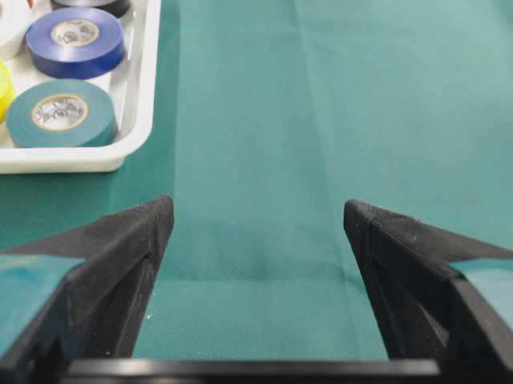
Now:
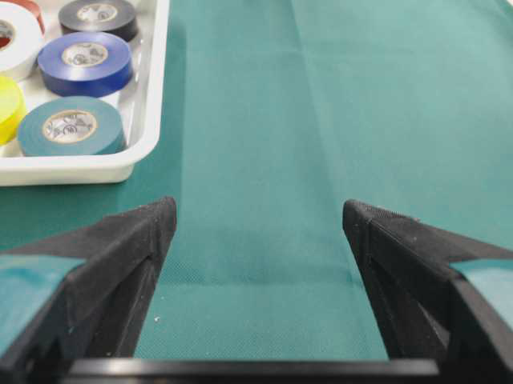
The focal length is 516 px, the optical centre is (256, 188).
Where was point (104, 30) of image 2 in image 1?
[95, 6]
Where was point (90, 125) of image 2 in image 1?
[80, 110]
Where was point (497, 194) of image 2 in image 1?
[493, 188]
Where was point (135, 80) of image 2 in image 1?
[127, 59]
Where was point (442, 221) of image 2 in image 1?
[437, 216]
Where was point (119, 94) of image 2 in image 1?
[111, 75]
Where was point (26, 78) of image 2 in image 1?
[14, 56]
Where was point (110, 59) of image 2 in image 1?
[101, 38]
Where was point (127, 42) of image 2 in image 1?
[119, 17]
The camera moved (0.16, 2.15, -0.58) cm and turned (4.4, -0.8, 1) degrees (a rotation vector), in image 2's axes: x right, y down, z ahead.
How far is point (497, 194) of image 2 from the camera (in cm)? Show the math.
In image 1: (493, 188)
Lens distortion: small
Corrected for the turn = (493, 188) rotated by (-4.4, 0.8, -1) degrees = (503, 224)
Parallax in y = 224 − 194 = 30 px
Pixels from centre = 224 − 188 = 36 px
Depth = (focal length × move down − pixels from centre × move ahead) ÷ parallax = (516 × 2.15 − 36 × (-0.58)) ÷ 30 = (1109.4 − (-20.88)) ÷ 30 = 1130.28 ÷ 30 = 37.7 cm
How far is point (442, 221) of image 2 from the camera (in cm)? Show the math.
In image 1: (437, 216)
Lens distortion: small
Corrected for the turn = (437, 216) rotated by (-4.4, 0.8, -1) degrees = (447, 253)
Parallax in y = 253 − 221 = 32 px
Pixels from centre = 253 − 188 = 65 px
Depth = (focal length × move down − pixels from centre × move ahead) ÷ parallax = (516 × 2.15 − 65 × (-0.58)) ÷ 32 = (1109.4 − (-37.7)) ÷ 32 = 1147.1 ÷ 32 = 35.8 cm
